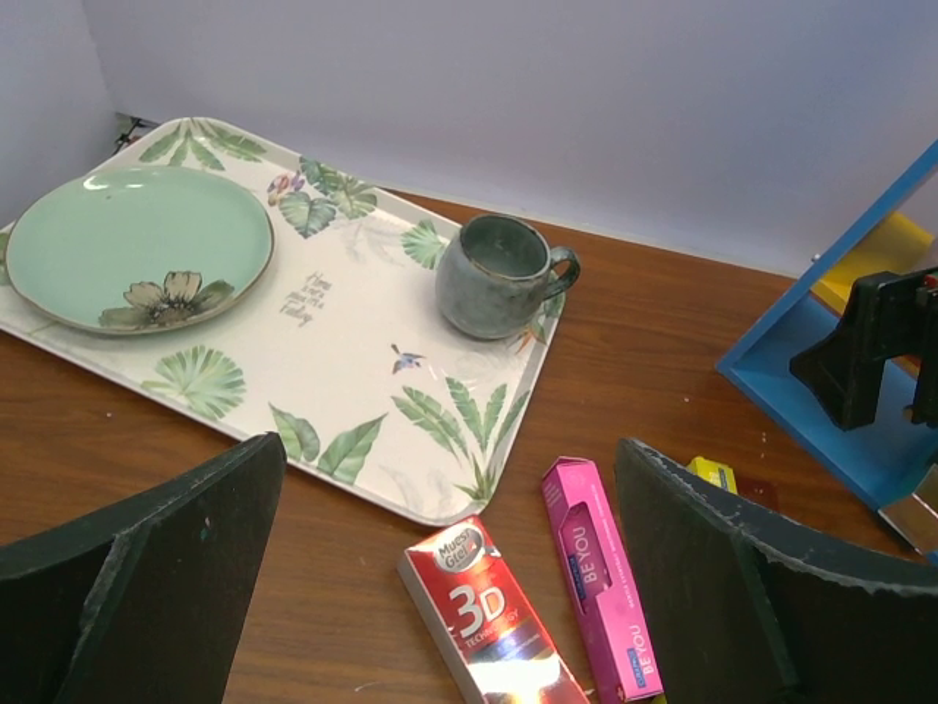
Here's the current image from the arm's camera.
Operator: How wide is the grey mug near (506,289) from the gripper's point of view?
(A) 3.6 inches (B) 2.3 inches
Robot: A
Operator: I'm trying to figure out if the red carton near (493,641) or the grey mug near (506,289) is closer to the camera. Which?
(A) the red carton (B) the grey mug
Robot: A
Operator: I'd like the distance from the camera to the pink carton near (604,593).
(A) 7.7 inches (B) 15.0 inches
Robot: B
